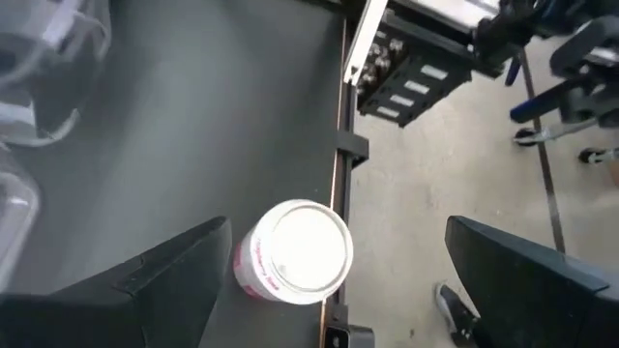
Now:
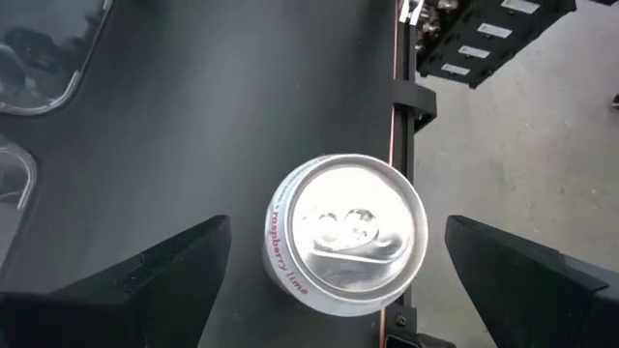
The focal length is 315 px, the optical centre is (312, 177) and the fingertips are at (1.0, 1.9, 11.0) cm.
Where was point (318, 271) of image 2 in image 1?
[286, 275]
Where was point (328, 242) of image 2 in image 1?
[293, 257]
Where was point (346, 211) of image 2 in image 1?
[305, 242]
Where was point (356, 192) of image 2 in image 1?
[311, 228]
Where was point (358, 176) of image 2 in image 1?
[313, 217]
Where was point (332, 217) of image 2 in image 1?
[296, 243]
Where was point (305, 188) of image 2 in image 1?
[279, 223]
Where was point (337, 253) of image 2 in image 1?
[299, 264]
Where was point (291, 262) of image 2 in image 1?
[270, 270]
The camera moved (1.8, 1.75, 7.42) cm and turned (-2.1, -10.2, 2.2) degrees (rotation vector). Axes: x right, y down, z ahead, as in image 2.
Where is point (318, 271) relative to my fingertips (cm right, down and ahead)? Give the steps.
Same point in image 1: (286, 275)
Lens distortion: small
Corrected for the turn = (286, 275) rotated by (2.1, 10.2, -2.2) degrees = (346, 262)
Parallax in x = 346 − 318 = 28 px
Pixels from centre = 346 − 312 = 34 px
Depth = (focal length × move right − pixels from centre × move ahead) ÷ parallax = (315 × 1.8 − 34 × 7.42) ÷ 28 = (567 − 252.28) ÷ 28 = 314.72 ÷ 28 = 11.2 cm
Right of the camera = (x − centre x) × depth ÷ focal length = (318 − 312) × 11.2 ÷ 315 = 0.2 cm
Down from the camera = (y − centre y) × depth ÷ focal length = (271 − 177) × 11.2 ÷ 315 = 3.3 cm
Offset = (right, down, depth) − fingertips = (0.2, 3.3, 11.2) − (1.0, 1.9, 11.0) = (-0.8, 1.4, 0.2) cm
Between the fingers? maybe
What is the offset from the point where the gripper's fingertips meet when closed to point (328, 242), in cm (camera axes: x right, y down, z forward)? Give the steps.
Same point in image 1: (293, 257)
Lens distortion: small
Corrected for the turn = (293, 257) rotated by (2.1, 10.2, -2.2) degrees = (352, 245)
Parallax in x = 352 − 328 = 24 px
Pixels from centre = 352 − 312 = 40 px
Depth = (focal length × move right − pixels from centre × move ahead) ÷ parallax = (315 × 1.8 − 40 × 7.42) ÷ 24 = (567 − 296.8) ÷ 24 = 270.2 ÷ 24 = 11.3 cm
Right of the camera = (x − centre x) × depth ÷ focal length = (328 − 312) × 11.3 ÷ 315 = 0.6 cm
Down from the camera = (y − centre y) × depth ÷ focal length = (242 − 177) × 11.3 ÷ 315 = 2.3 cm
Offset = (right, down, depth) − fingertips = (0.6, 2.3, 11.3) − (1.0, 1.9, 11.0) = (-0.4, 0.4, 0.3) cm
Between the fingers? yes
